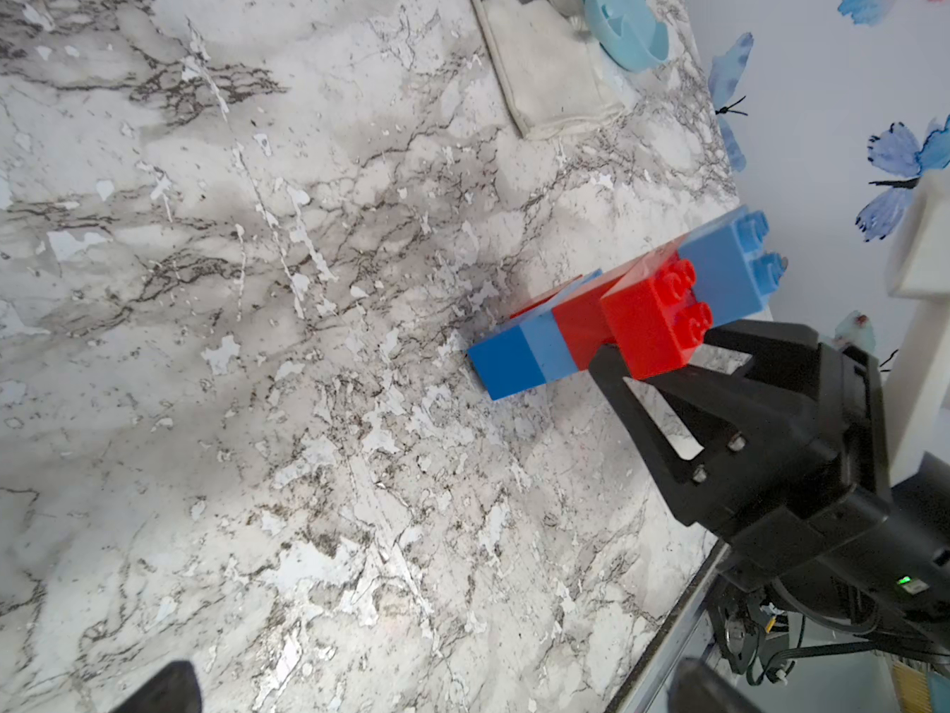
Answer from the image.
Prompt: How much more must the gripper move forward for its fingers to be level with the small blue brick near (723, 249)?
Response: 10.9 centimetres

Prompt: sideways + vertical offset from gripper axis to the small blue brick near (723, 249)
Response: right by 10.4 centimetres and up by 5.9 centimetres

